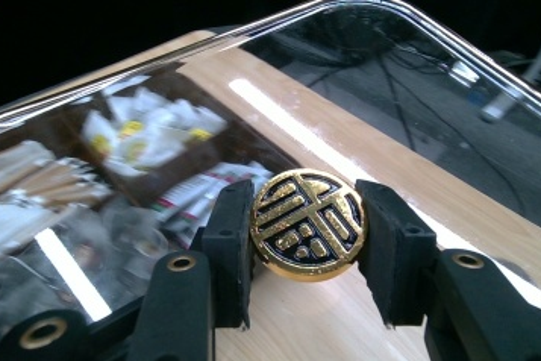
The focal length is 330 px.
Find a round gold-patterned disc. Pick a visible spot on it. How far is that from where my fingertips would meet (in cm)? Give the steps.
Where the fingertips would meet: pixel (301, 201), depth ~ 11.2 cm
Round gold-patterned disc: pixel (308, 214), depth ~ 8.6 cm
Ahead = object depth - fingertip depth = 8.6 - 11.2 = -2.6 cm
Right of the fingertips ~ 0.0 cm
Down from the fingertips ~ 0.2 cm
Total distance = sqrt(ahead**2 + right**2 + down**2) = sqrt((-2.6)**2 + 0.0**2 + 0.2**2) = 2.6 cm
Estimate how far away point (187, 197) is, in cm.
28.3
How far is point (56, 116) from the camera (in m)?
0.331
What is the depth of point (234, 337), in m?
0.260
